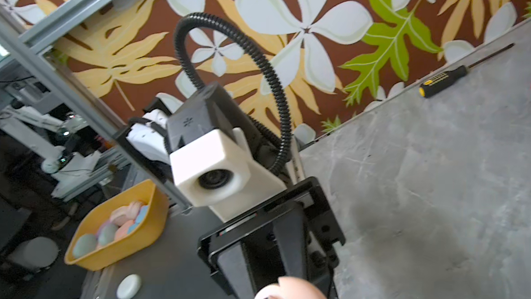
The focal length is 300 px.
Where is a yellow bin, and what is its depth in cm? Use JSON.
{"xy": [143, 192], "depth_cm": 75.8}
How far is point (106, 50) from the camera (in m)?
0.535
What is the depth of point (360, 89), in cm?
69.5
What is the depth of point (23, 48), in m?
0.479
